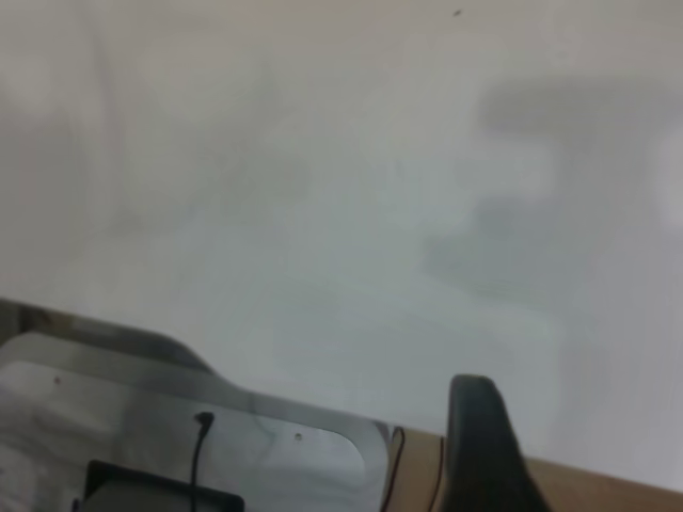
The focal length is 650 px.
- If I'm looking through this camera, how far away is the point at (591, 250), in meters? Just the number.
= 0.364
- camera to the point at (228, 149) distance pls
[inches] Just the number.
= 15.1
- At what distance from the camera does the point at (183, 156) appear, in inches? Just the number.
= 15.3
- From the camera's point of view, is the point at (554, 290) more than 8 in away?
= Yes.
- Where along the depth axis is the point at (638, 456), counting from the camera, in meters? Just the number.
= 0.383
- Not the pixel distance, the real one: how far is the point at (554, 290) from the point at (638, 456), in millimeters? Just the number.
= 111
